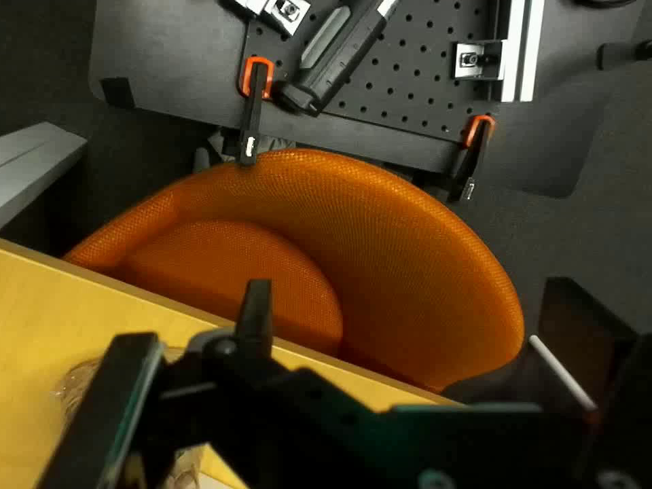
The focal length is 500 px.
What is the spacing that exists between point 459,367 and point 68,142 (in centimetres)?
97.0

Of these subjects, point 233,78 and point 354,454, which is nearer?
point 354,454

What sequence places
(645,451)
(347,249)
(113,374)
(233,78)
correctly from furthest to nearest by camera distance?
(347,249)
(233,78)
(113,374)
(645,451)

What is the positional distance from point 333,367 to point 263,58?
1.295ft

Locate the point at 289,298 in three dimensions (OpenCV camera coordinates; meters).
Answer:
(-0.072, 0.107, 0.981)

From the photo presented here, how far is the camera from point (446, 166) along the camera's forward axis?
0.616 m

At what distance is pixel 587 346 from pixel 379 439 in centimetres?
8.6

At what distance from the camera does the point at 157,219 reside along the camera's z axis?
0.667m

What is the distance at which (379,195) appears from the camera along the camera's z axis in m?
0.578

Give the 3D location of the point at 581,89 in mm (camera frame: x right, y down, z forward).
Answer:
(322, -195, 631)

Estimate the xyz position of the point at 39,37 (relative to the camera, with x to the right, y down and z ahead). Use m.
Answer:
(-0.673, -0.487, 1.167)

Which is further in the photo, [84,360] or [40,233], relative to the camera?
[40,233]

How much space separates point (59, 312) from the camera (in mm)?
555

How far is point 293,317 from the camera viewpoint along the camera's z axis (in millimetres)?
994

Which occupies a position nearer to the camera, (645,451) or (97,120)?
(645,451)

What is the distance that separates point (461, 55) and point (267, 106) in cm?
22.5

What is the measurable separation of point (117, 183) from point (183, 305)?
2.744 feet

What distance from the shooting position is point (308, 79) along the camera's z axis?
0.502 metres

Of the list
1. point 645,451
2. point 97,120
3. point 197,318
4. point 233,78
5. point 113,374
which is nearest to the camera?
point 645,451

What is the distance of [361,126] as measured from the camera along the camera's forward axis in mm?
575

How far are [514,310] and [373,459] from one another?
65.2 centimetres

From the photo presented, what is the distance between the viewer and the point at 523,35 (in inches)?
21.34

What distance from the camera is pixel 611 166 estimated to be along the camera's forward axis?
166.3 cm
